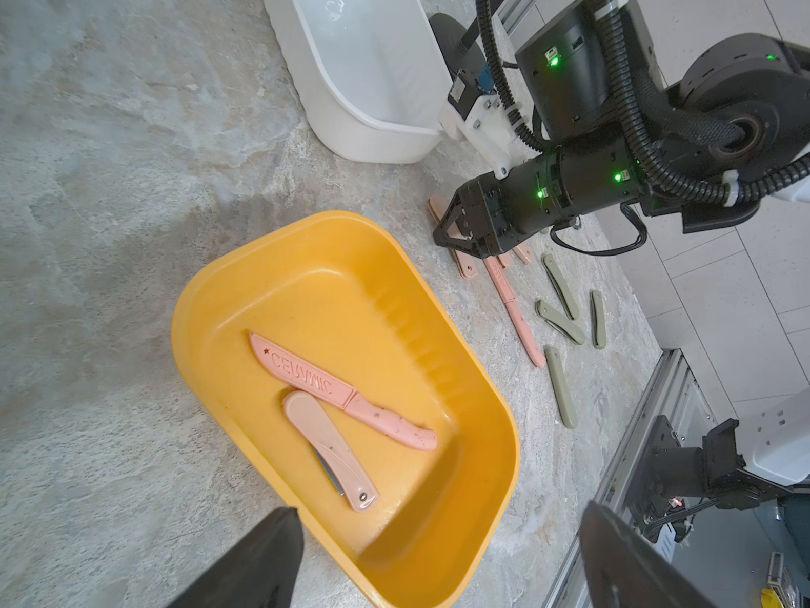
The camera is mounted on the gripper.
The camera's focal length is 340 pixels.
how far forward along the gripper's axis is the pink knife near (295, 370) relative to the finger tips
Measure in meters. About 0.147 metres.
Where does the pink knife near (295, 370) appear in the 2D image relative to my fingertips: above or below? Above.
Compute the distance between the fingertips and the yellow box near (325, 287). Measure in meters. About 0.229 metres.
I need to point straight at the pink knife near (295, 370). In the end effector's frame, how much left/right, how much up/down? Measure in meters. 0.109 metres left / 0.055 metres down.
